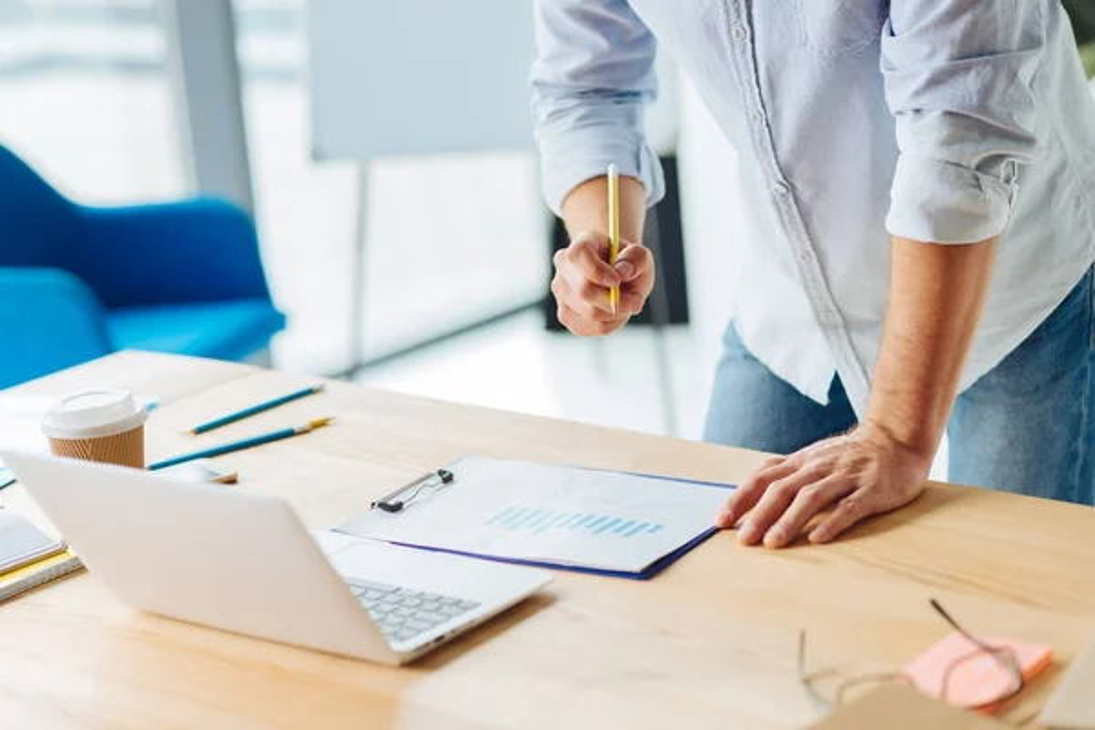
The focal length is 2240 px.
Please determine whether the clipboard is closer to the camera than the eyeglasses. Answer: no
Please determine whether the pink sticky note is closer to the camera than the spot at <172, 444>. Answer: yes
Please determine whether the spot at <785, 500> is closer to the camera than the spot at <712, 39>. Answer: yes
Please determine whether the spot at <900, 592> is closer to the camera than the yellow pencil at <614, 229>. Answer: yes
